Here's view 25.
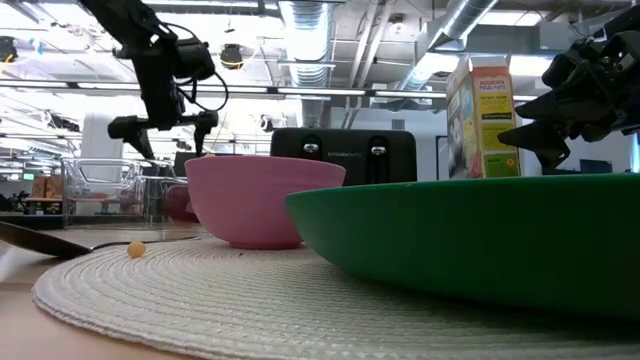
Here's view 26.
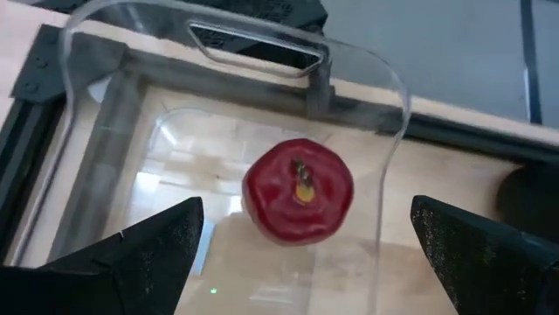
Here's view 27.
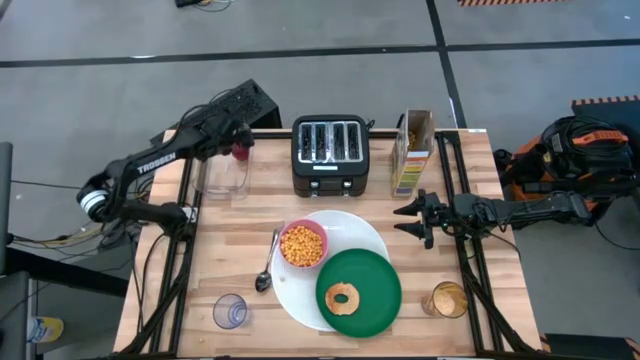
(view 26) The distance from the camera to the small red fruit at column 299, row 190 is 15.6 centimeters.
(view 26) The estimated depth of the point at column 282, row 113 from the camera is 24.8 centimeters.
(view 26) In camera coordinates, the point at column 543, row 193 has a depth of 21.6 centimeters.
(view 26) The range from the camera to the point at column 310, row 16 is 27.4 centimeters.
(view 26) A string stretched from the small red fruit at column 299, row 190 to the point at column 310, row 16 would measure 19.7 centimeters.
